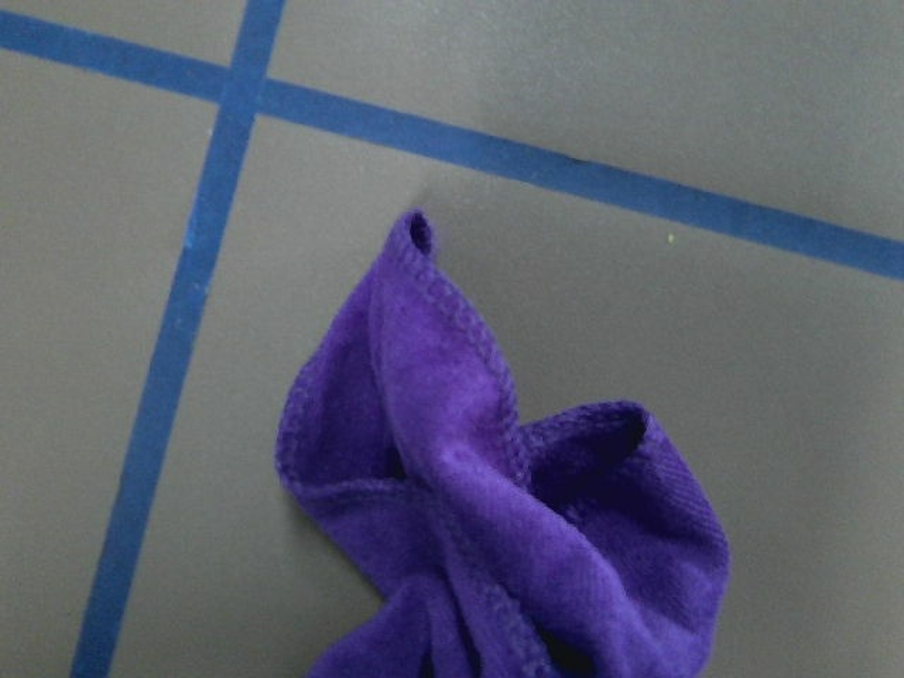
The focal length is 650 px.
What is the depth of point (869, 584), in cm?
17.6
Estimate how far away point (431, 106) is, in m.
0.176
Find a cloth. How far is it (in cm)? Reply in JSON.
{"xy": [551, 547], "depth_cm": 13.0}
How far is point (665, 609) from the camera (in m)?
0.150
